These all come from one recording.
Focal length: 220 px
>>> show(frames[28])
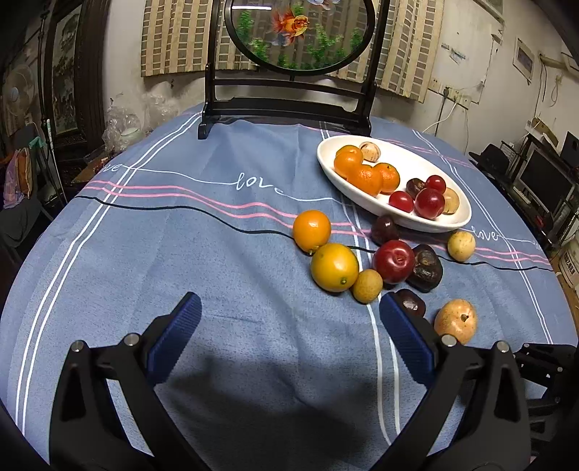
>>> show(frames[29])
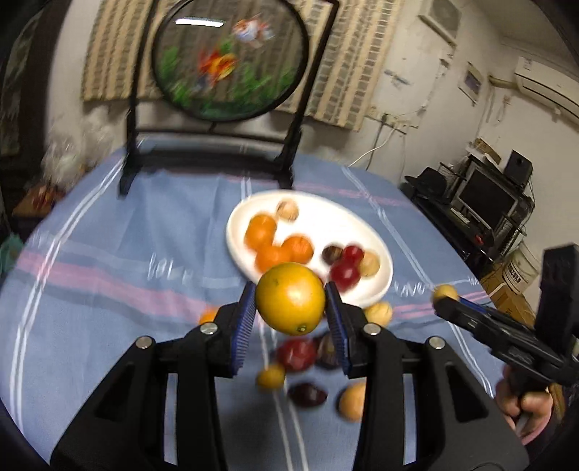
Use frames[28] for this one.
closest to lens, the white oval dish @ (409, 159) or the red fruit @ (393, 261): the red fruit
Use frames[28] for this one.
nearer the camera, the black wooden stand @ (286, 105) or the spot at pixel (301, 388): the spot at pixel (301, 388)
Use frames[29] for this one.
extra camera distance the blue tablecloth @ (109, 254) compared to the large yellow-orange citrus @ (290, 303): 4.5 in
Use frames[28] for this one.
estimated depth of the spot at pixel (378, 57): 13.4 in
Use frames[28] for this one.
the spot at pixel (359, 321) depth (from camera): 6.3 in
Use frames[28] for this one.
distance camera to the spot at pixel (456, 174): 15.6 in
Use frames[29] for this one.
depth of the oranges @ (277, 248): 10.4 in
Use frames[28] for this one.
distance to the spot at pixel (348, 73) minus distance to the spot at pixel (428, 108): -4.7 in
